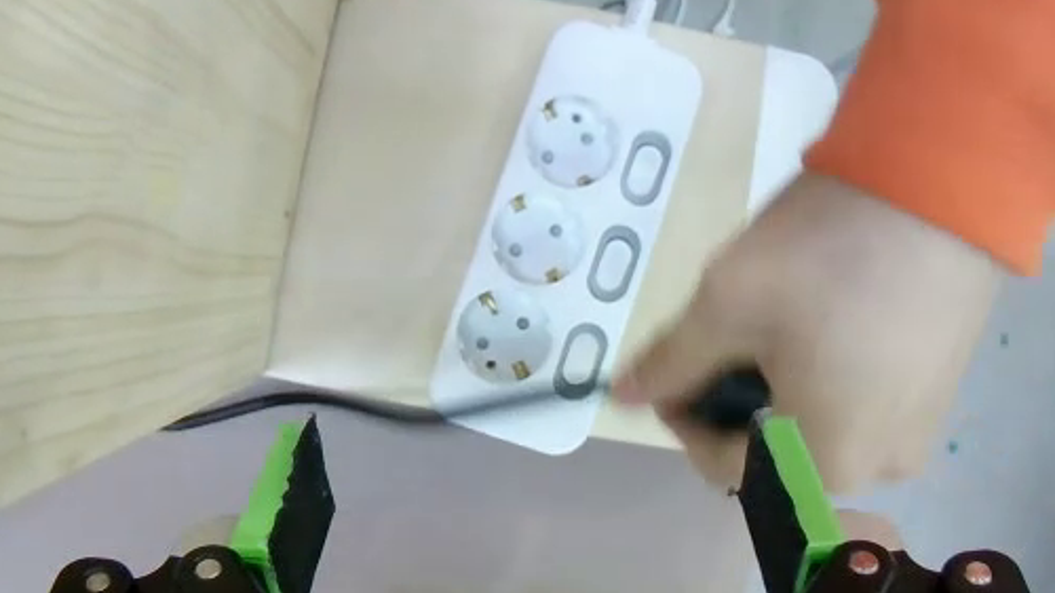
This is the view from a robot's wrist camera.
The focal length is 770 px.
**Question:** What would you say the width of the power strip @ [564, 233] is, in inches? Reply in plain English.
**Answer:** Around 2.6 inches, I'd say.

